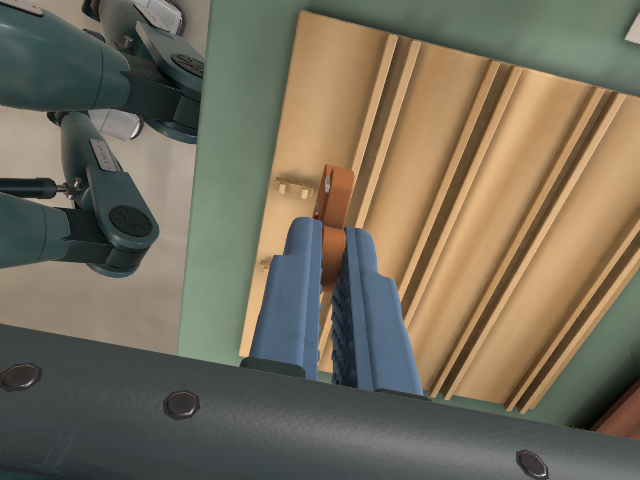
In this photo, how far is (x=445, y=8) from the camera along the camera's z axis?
27.7 centimetres

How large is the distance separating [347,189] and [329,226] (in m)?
0.015

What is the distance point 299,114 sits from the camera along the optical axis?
305mm

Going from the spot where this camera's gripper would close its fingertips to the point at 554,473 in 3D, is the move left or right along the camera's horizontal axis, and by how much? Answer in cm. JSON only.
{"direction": "right", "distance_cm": 3.1}

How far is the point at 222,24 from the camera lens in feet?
0.937

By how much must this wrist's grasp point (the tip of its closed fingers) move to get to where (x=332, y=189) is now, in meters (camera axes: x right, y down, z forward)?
(0.002, -0.020, -0.007)

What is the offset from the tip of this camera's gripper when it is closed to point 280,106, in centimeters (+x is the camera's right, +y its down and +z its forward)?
(-3.2, -10.1, 16.0)

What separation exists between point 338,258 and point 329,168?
0.064 m

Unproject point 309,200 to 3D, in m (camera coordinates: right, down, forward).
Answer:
(-0.008, -0.032, 0.340)

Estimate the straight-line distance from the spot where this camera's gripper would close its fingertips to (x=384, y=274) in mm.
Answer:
230

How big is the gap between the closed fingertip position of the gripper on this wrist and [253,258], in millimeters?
238

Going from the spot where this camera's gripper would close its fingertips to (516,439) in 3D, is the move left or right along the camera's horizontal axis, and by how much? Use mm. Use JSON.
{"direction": "right", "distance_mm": 27}

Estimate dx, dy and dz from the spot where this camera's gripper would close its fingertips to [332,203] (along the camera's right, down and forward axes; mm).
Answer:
(2, -15, -6)

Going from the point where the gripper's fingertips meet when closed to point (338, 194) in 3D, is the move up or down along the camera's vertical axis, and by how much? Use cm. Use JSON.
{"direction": "up", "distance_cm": 1.8}

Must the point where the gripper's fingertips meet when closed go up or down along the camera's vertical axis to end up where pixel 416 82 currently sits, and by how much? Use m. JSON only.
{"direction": "up", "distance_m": 0.111}

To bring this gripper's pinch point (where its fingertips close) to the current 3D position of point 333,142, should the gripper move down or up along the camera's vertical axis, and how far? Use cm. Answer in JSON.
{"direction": "up", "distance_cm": 7.5}

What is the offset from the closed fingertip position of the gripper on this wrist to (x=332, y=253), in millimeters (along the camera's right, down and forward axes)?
(1, 2, -18)

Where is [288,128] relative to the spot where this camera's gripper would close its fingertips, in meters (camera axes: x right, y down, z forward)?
(-0.026, -0.084, 0.158)

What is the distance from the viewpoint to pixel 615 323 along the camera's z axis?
40.8 centimetres
